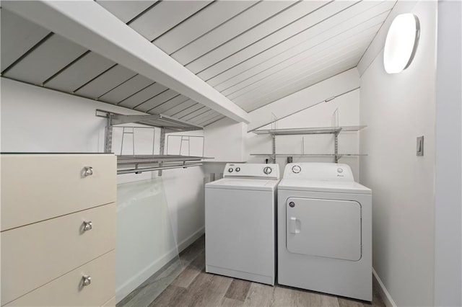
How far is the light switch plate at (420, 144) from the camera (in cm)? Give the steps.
Endpoints: (420, 136), (420, 156)
Physical size ≈ 11.5 cm
Apparent size = 156 - 136 = 20 px
Focal length ≈ 200 px
Distance = focal length · physical size / apparent size = 200 · 11.5 / 20 = 115.0 cm
